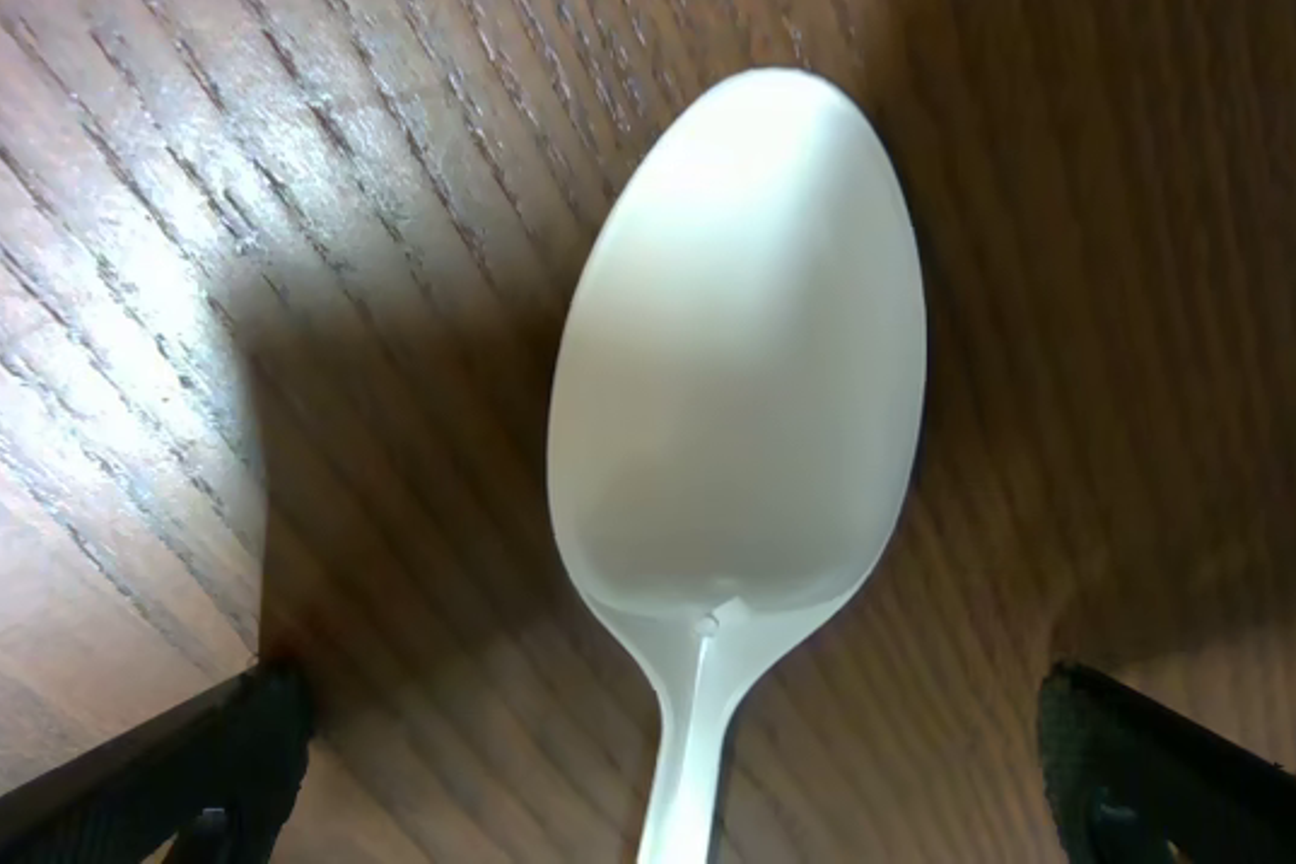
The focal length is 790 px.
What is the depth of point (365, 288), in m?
0.073
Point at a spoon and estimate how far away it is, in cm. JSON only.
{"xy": [739, 372], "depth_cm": 7.6}
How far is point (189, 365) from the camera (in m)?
0.075
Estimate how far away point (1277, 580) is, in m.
0.097
